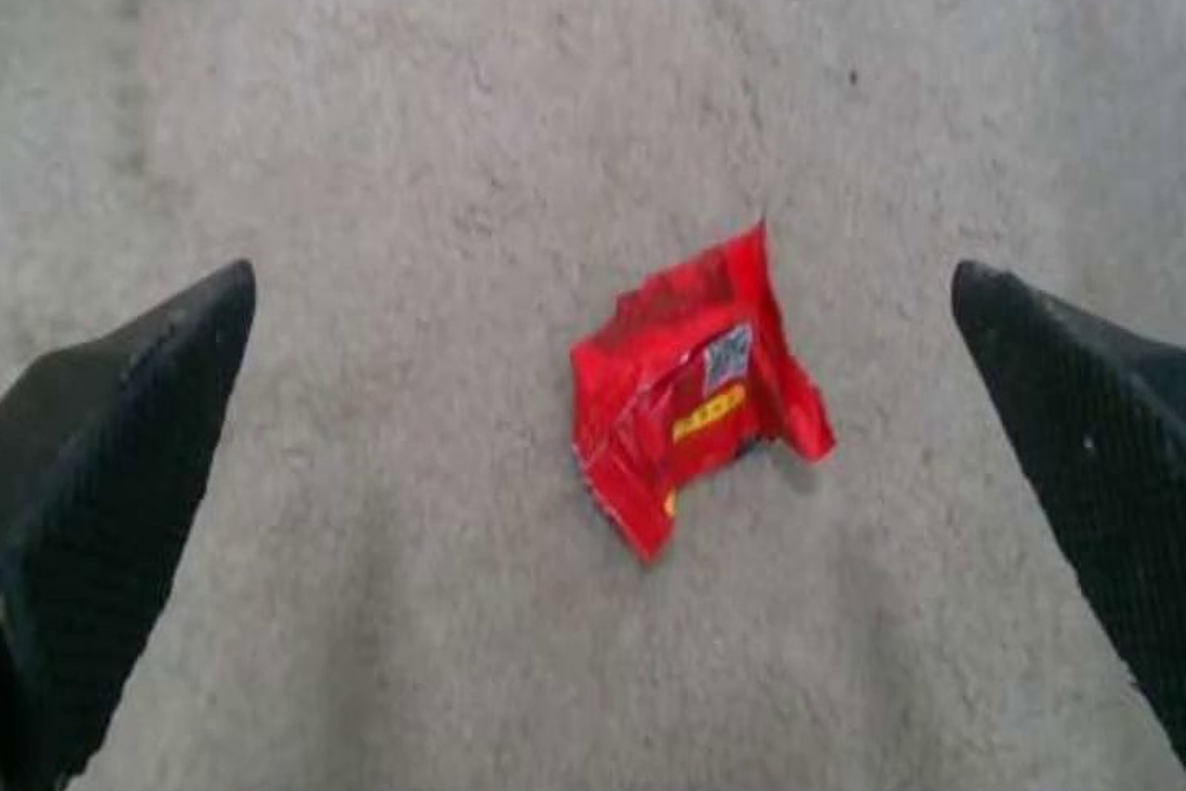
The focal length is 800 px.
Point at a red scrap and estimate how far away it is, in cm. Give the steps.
Location: (697, 393)
Endpoints: (577, 458), (789, 346)
Apparent size = √((789 - 577)² + (458 - 346)²) = 240 px
Real size ≈ 5.7 cm
Distance from the camera = focal length × real size / apparent size = 800 × 5.7 / 240 = 19.0 cm
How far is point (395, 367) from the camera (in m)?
0.190
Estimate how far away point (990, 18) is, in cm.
27.7
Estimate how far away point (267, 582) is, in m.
0.170
